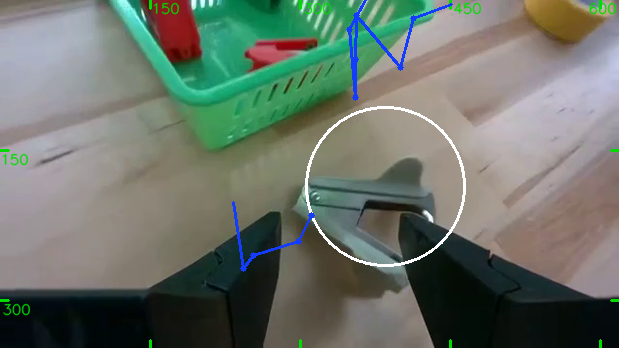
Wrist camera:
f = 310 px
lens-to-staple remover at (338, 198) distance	131 millimetres
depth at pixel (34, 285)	105 millimetres
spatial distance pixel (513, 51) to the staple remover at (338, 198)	219 millimetres
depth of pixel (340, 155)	160 millimetres
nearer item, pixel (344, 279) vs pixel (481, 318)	pixel (481, 318)
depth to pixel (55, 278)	108 millimetres
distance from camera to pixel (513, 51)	247 millimetres
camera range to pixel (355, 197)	131 millimetres
